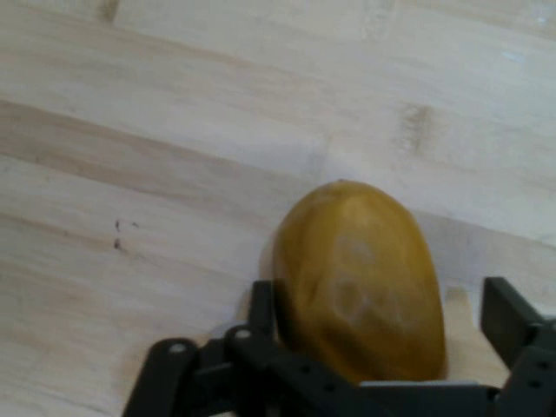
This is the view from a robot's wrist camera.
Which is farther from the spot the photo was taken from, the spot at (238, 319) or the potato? the spot at (238, 319)
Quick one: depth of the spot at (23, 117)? about 0.237 meters
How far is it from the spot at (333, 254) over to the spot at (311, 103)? about 0.097 meters
